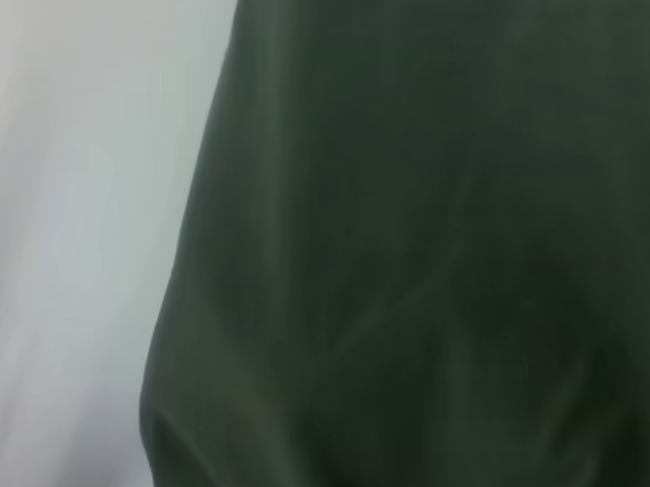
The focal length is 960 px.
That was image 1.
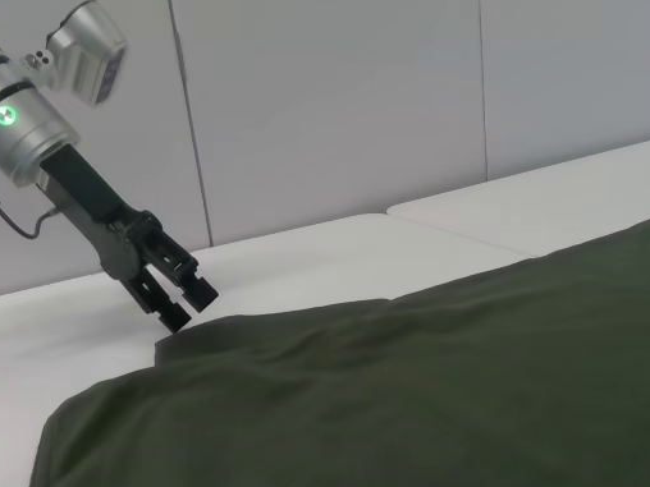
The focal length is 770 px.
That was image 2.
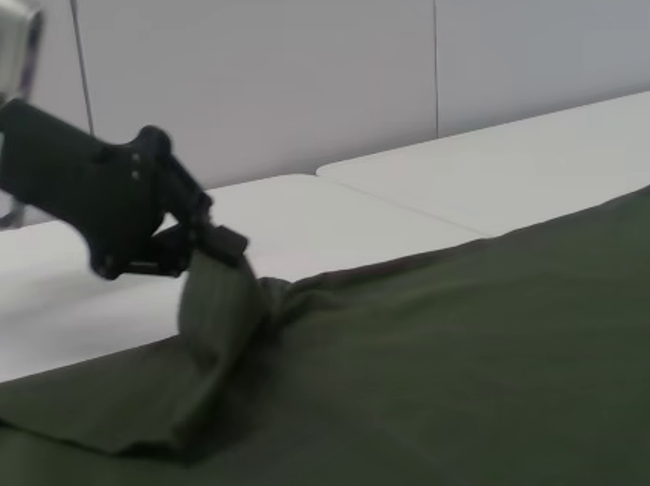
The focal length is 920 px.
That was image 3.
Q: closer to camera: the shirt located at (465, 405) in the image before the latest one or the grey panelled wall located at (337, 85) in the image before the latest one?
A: The shirt
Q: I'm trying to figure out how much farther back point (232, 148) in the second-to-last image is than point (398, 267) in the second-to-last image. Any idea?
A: 15 cm
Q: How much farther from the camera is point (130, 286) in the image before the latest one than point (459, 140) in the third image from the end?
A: 28 cm
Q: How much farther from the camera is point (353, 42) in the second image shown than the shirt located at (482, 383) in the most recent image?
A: 43 cm
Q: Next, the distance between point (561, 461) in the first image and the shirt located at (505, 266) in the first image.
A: 6 cm
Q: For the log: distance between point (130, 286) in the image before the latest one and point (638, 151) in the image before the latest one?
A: 75 cm
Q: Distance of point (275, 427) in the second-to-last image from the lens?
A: 42 cm
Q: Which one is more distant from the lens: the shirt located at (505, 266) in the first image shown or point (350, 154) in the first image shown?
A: Point (350, 154) in the first image shown
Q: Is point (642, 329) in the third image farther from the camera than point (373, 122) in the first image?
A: Yes
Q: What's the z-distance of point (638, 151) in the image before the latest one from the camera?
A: 105 cm
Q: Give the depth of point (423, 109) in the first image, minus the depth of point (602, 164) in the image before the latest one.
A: -68 cm
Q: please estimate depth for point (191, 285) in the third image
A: 50 cm
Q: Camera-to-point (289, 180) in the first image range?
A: 36 cm
